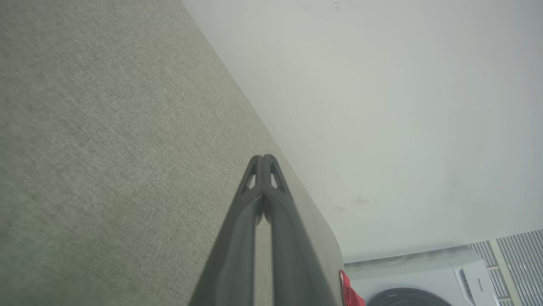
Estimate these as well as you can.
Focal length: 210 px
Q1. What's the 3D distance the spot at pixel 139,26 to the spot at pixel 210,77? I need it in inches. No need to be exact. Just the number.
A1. 4

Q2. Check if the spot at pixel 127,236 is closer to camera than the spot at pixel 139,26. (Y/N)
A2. Y

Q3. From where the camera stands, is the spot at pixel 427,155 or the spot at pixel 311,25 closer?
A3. spot at pixel 311,25

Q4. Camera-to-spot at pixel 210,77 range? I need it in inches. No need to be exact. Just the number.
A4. 12

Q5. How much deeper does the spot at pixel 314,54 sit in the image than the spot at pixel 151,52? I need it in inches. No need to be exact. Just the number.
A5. 14

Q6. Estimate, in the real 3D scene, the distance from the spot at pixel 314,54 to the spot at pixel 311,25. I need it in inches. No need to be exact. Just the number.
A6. 3

